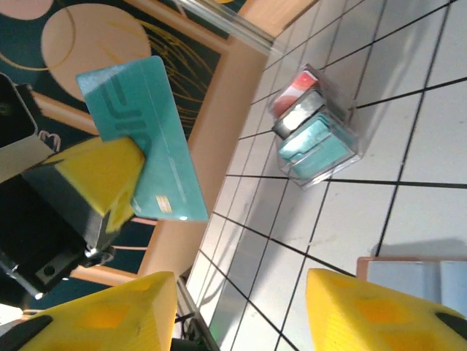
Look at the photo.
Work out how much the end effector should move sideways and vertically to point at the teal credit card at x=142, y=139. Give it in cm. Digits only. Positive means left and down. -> [4.7, -2.6]
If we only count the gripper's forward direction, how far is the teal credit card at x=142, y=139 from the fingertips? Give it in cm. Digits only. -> 6.9
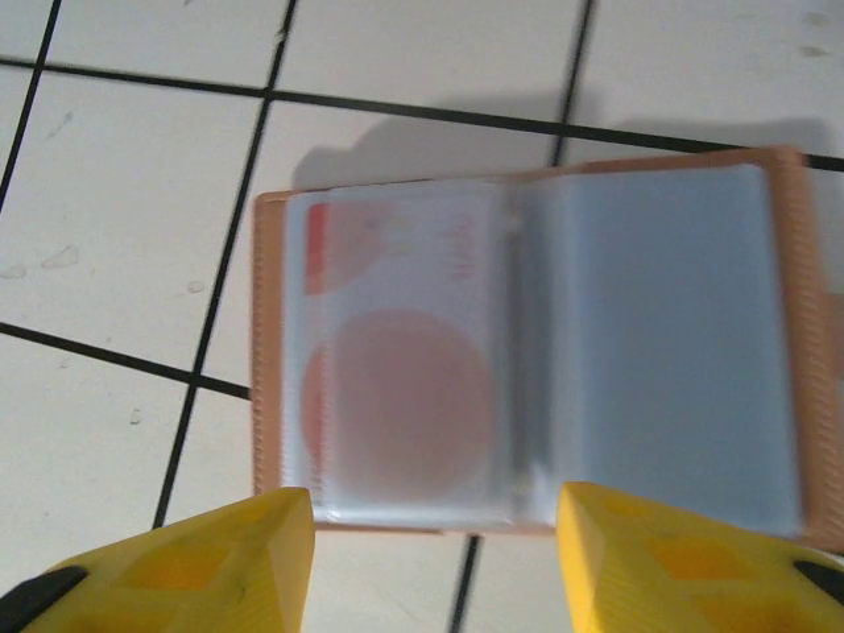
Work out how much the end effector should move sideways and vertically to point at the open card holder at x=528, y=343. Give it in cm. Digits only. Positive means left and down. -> [-2.8, -0.2]
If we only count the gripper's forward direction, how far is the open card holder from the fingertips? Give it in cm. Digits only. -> 6.0
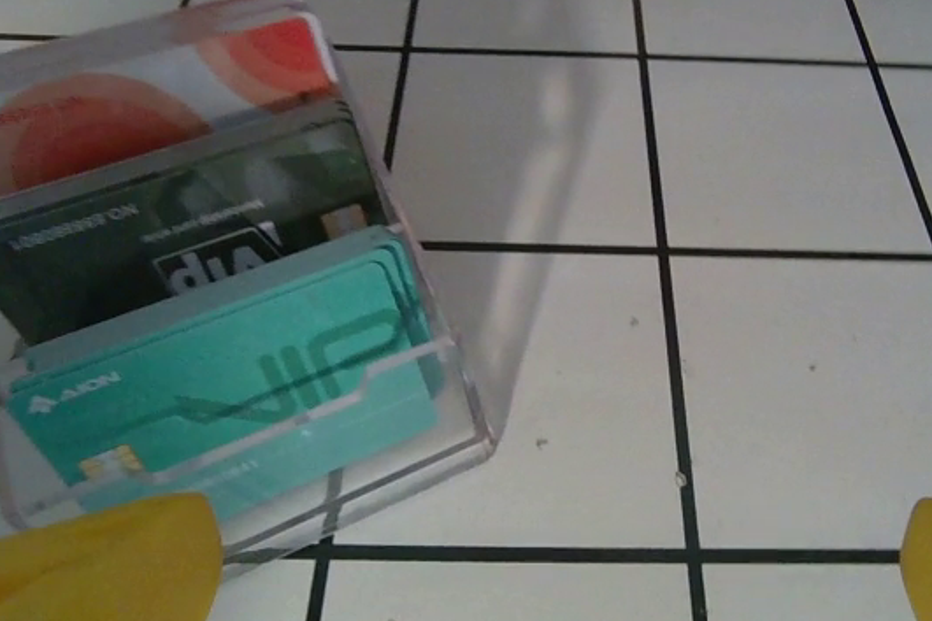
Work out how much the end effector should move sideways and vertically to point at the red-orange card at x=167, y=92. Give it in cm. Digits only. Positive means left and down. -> [9.7, -3.8]
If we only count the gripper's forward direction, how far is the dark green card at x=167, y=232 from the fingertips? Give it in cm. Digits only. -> 8.8
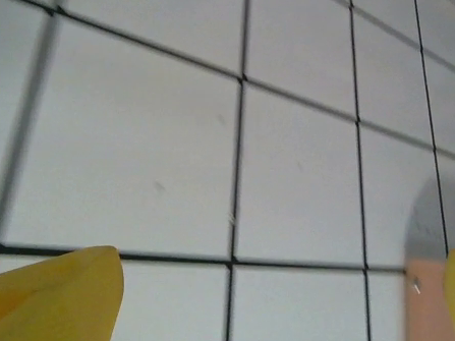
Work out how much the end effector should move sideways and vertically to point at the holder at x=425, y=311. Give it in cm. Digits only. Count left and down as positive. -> [-10.2, 17.0]
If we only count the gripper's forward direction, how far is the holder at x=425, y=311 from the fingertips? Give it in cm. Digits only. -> 12.1
